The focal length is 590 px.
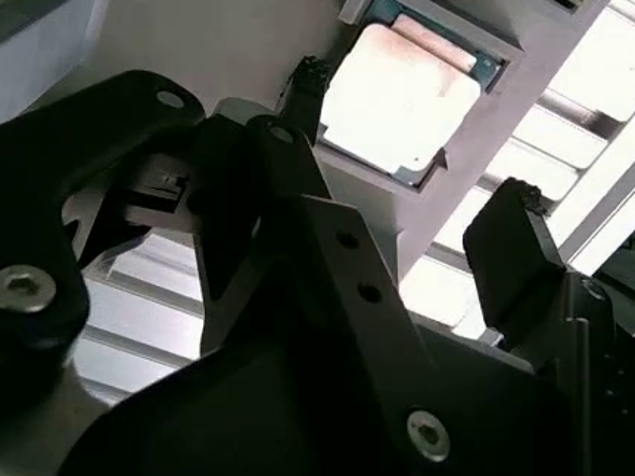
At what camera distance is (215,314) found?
106 millimetres

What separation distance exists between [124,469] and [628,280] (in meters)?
1.401

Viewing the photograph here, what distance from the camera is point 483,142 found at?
0.672 ft

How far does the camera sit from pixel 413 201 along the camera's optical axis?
225 mm

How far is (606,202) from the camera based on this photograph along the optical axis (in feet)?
0.741

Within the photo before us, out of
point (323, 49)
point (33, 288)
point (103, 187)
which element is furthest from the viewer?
point (323, 49)

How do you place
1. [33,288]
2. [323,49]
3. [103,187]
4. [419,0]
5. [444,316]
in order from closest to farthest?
[33,288] → [103,187] → [419,0] → [323,49] → [444,316]

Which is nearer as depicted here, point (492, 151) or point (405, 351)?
point (405, 351)

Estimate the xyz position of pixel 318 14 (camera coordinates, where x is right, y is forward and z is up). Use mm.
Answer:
(0, 182, 72)

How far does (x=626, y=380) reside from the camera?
3.50 inches

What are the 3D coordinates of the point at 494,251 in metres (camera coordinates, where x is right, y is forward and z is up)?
(0.042, 0.136, -0.003)

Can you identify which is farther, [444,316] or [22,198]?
[444,316]

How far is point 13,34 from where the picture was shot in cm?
14.1

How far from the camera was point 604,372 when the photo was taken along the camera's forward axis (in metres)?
0.088

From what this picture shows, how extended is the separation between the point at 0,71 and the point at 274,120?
0.239ft

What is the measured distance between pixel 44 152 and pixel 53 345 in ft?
0.109

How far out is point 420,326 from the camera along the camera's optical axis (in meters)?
0.085

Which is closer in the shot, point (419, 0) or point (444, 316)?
point (419, 0)

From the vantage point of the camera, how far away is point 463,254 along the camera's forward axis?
250 millimetres

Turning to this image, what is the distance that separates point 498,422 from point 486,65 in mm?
129

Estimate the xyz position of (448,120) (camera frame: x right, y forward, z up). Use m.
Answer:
(0.042, 0.184, 0.038)

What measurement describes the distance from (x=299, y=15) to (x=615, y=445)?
153 millimetres

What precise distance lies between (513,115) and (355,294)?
0.143 m
